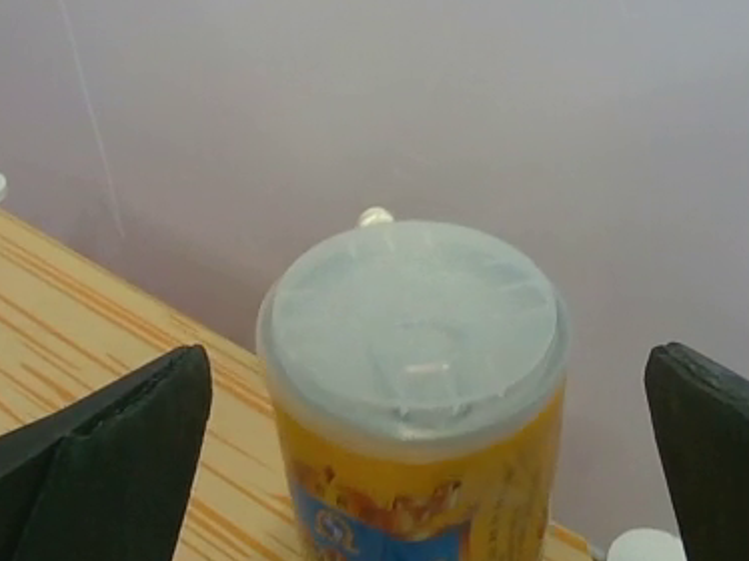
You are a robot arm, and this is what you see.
How far do the fingertips need to slide left or right to match up with the tall orange-and-blue can?

left: 0.4 cm

Please tell me the depth of the tall orange-and-blue can as seen from the camera.
a) 33.4 cm
b) 15.2 cm

b) 15.2 cm

